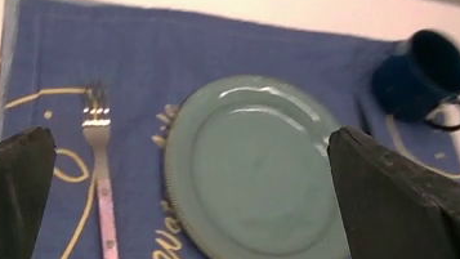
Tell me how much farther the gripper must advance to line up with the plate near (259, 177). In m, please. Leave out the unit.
0.162
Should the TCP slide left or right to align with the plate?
right
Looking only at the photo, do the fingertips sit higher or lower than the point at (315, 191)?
higher
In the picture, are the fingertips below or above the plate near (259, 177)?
above
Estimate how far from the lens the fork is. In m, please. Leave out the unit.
0.441
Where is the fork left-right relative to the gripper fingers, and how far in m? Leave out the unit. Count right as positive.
-0.085
